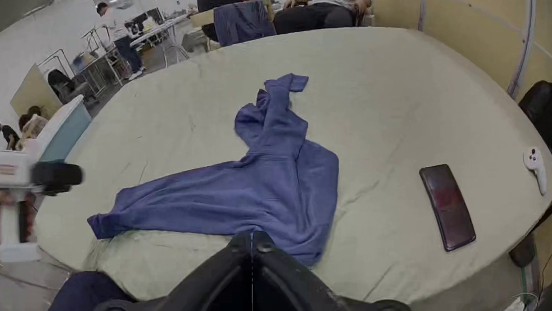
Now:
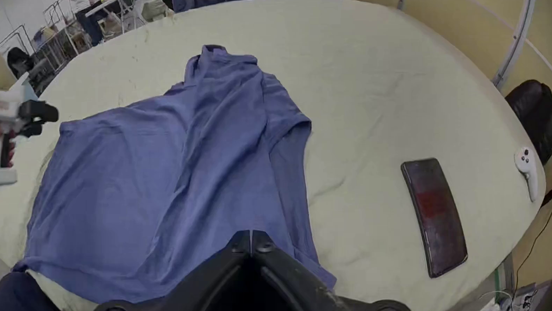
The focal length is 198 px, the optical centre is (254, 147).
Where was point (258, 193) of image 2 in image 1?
[319, 191]
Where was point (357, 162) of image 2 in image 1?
[385, 168]
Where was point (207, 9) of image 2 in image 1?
[251, 45]
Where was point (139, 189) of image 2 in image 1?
[226, 193]
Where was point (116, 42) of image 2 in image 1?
[167, 74]
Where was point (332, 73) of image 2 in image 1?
[365, 102]
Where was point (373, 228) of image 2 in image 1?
[399, 213]
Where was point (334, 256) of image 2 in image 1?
[373, 232]
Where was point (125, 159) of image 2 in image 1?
[208, 171]
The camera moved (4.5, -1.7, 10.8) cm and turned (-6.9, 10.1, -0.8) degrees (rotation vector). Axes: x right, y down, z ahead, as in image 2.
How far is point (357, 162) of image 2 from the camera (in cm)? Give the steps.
In image 1: (385, 168)
Lens distortion: too large to triangulate
Depth by eye ≈ 24.0 cm
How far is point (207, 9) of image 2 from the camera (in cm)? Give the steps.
In image 1: (251, 45)
Lens distortion: too large to triangulate
Depth by eye ≈ 75.7 cm
